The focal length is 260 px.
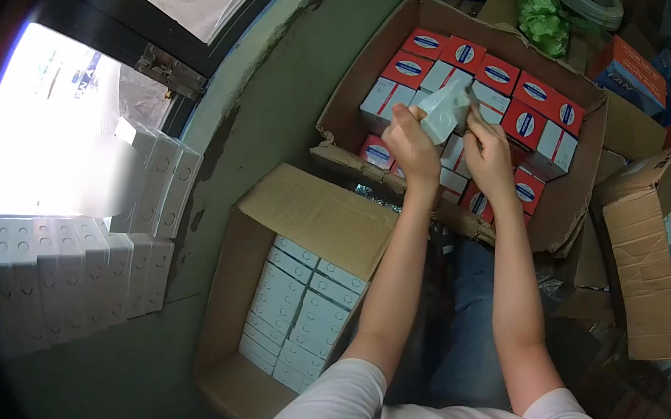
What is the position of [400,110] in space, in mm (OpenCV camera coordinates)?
(69, -111, 271)

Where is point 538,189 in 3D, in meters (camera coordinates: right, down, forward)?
(0.651, -0.078, 0.660)

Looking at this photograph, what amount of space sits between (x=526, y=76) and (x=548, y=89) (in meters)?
0.079

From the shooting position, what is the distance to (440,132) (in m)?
0.310

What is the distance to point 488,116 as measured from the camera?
58.7 centimetres

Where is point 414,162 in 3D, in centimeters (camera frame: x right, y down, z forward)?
(9.2, -5.7, 29.8)

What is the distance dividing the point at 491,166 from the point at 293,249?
489mm

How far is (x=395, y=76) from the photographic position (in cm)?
67.0

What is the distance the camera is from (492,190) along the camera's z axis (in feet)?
0.974

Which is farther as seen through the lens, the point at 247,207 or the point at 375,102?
the point at 375,102

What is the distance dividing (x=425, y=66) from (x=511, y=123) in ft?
0.975

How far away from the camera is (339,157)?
558 mm

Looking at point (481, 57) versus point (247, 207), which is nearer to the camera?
point (247, 207)

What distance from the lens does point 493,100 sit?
1.904ft

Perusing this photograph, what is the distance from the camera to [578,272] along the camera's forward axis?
1.472ft

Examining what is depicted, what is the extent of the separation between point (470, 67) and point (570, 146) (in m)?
0.376

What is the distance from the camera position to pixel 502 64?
578 millimetres

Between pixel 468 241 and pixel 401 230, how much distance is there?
292 millimetres

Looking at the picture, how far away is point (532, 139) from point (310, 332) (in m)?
0.791

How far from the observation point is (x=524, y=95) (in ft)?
1.810
